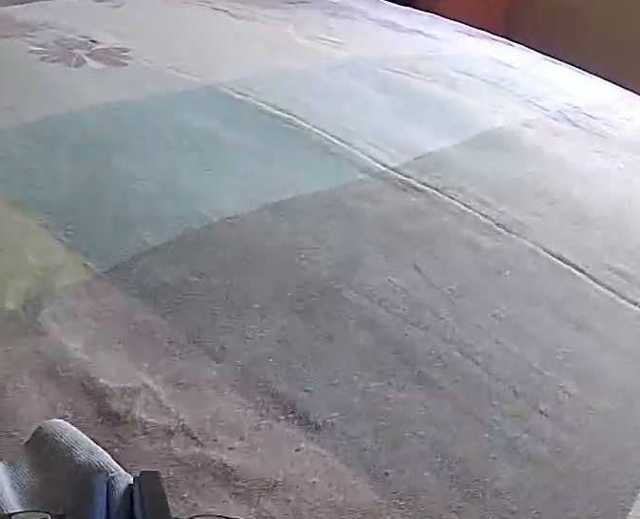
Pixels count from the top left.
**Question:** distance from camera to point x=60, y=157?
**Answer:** 15.9 inches

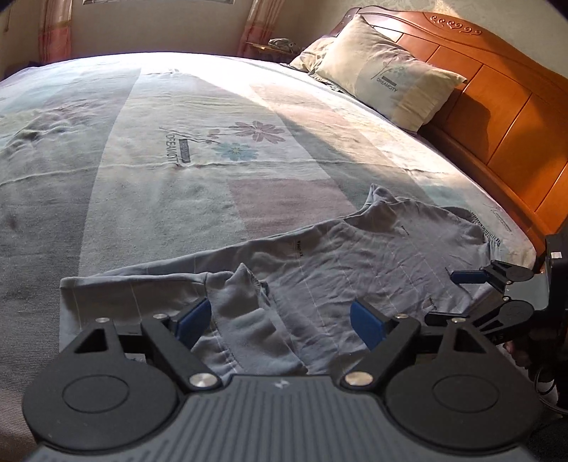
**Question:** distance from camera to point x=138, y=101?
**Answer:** 17.8 inches

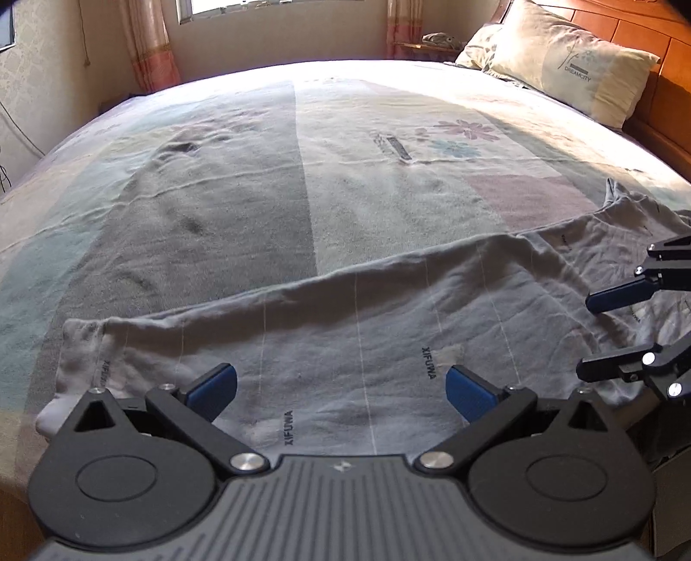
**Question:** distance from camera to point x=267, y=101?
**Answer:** 22.7 inches

